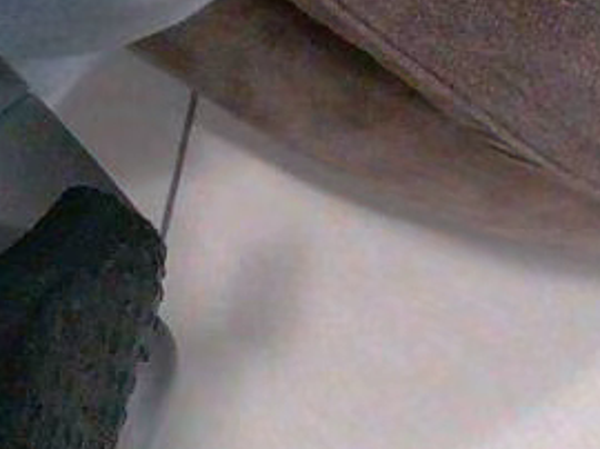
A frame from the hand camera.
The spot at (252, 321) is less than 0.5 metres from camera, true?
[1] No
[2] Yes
[2]
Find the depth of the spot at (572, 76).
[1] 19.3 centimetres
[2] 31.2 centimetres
[1]
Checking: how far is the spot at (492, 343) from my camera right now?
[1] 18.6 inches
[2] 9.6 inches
[1]
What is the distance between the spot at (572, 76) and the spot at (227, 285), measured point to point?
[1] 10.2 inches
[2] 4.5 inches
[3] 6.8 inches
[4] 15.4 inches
[1]
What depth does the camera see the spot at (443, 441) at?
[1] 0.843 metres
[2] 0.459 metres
[2]
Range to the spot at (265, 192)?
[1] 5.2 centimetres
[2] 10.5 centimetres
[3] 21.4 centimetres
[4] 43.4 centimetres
[4]
